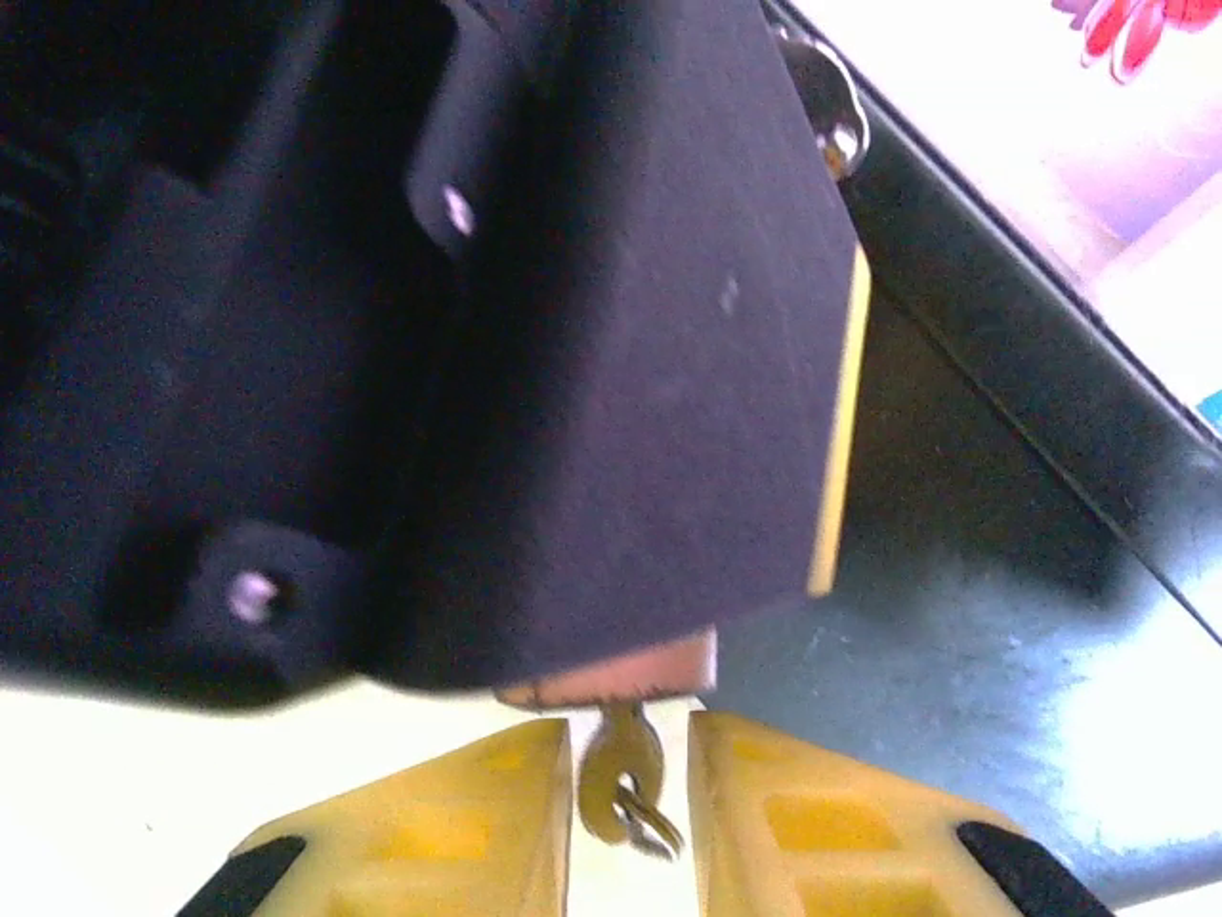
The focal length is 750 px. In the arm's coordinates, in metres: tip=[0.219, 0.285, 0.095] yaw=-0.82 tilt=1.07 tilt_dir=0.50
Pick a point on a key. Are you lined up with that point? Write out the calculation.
Key: at (625, 774)
Where the gripper would land if lowered vertically: (630, 751)
Error right in the picture: about 0.000 m
Error up in the picture: about -0.003 m
Picture right, in the arm's axes = (cos(yaw), sin(yaw)) = (cos(-0.82), sin(-0.82)) = (0.682, -0.731)
Picture up, in the arm's axes = (-sin(yaw), cos(yaw)) = (0.731, 0.682)
Move = error right * picture right + error up * picture up = 0.000 * (0.682, -0.731) + (-0.003) * (0.731, 0.682) = (-0.002, -0.002) m
Goal = tip + move = (0.219, 0.285) + (-0.002, -0.002) = (0.217, 0.283) m
Distance to move = sqrt((-0.002)^2 + (-0.002)^2) = 0.003 m
Lined up (within 0.02 m)? 0.003 < 0.02, so yes
